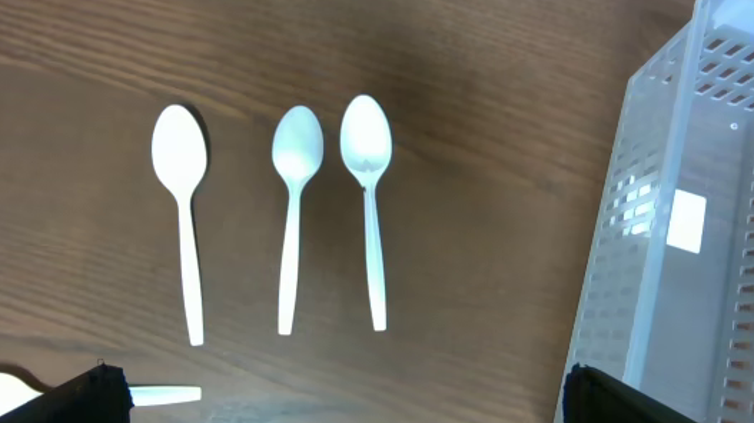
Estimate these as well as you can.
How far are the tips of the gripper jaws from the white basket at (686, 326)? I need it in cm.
34.7
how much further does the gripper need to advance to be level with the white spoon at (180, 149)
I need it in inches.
9.9
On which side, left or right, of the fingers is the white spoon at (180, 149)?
left
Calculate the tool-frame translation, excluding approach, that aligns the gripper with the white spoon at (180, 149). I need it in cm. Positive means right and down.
(-11.4, 2.4)
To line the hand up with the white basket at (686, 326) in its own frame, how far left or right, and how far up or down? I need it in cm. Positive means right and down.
(25.0, 13.8)
